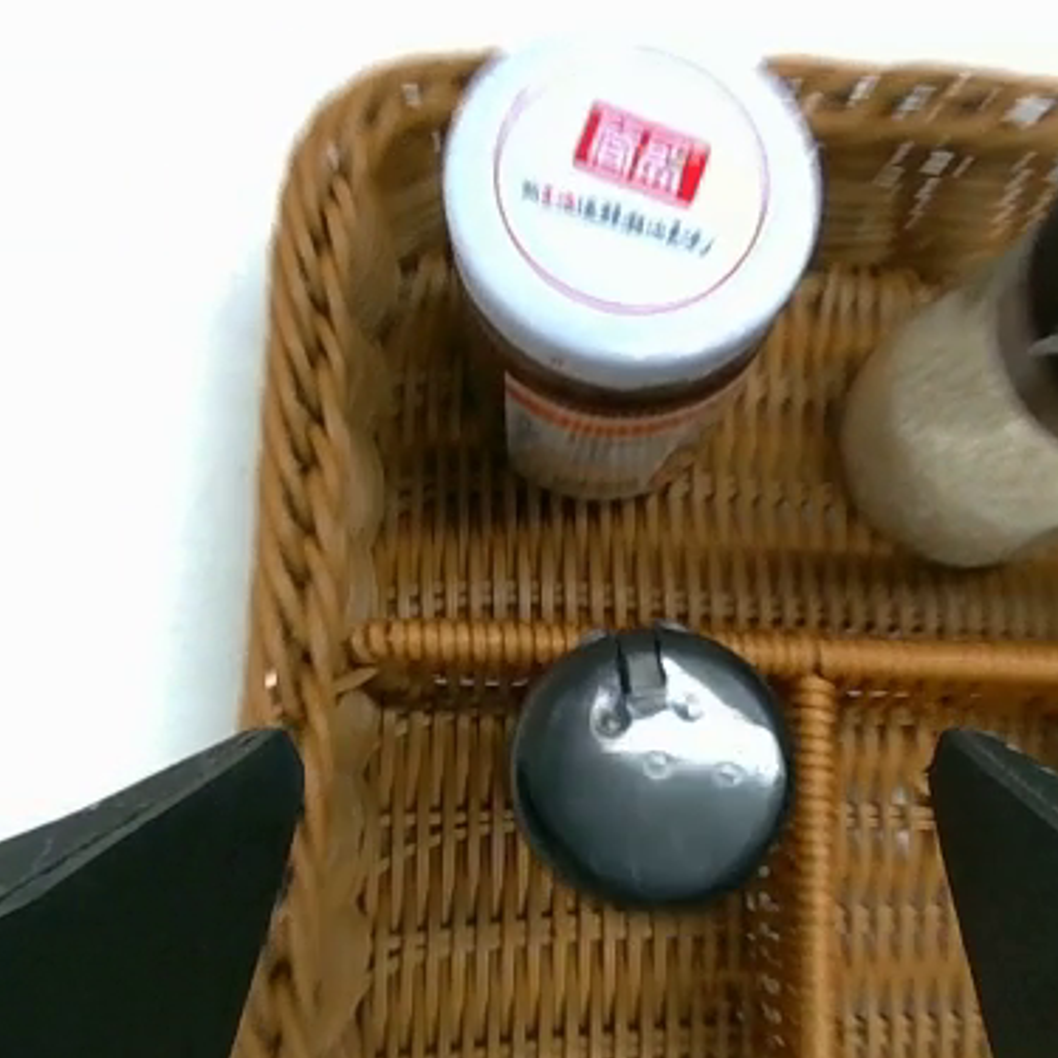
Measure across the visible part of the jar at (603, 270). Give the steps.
Real size ≈ 5.6 cm
Opposite edges: (458, 270), (802, 270)
Size in pixels = 802 − 458 = 344 px
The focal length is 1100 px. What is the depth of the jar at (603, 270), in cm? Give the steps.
Distance = focal length × real size ÷ size in pixels = 1100 × 5.6 ÷ 344 = 17.9 cm
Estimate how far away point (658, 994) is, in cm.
25.2
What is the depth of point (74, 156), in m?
0.27
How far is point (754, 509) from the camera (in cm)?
27.4
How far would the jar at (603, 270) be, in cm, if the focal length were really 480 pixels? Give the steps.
Distance = focal length × real size ÷ size in pixels = 480 × 5.6 ÷ 344 = 7.8 cm
